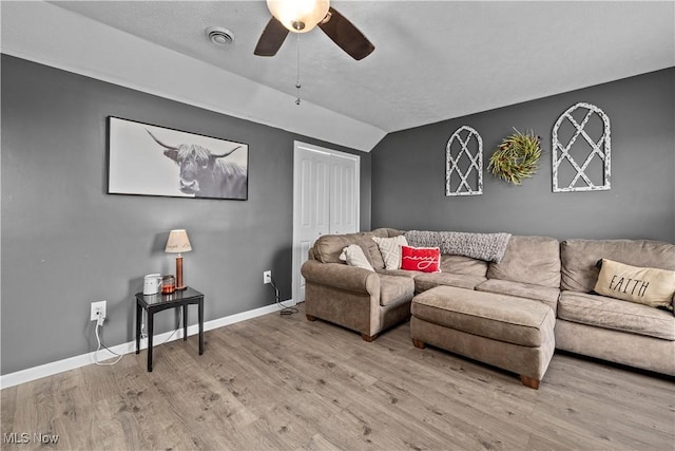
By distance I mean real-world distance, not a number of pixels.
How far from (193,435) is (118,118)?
7.64 feet

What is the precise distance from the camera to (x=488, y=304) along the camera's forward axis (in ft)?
6.86

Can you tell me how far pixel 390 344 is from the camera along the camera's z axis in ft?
8.27

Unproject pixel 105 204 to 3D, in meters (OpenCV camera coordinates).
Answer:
(-1.84, -0.17, 2.25)

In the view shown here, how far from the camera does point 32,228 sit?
1.96m

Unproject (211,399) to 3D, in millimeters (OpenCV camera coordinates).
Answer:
(-779, 1076, 1751)

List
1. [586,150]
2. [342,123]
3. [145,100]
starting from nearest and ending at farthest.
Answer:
1. [145,100]
2. [586,150]
3. [342,123]

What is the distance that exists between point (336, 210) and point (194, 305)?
2242 millimetres

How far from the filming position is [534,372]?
1841 millimetres

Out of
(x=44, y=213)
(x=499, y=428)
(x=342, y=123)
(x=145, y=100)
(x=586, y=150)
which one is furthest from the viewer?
(x=342, y=123)

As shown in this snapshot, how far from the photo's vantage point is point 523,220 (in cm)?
328

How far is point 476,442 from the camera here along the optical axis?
4.69 feet

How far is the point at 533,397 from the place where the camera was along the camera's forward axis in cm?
178

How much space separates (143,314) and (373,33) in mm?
2884

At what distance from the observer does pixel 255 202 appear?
3.22 meters

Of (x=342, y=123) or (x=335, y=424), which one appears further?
(x=342, y=123)

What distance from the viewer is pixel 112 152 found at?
7.34ft

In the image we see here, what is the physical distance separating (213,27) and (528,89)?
9.80 feet

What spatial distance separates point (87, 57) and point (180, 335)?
234cm

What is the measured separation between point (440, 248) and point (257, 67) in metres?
2.79

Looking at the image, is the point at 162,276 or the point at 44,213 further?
the point at 162,276

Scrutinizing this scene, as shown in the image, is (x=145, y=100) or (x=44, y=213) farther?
(x=145, y=100)

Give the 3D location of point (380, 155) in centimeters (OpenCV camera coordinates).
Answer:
(70, -114, 463)
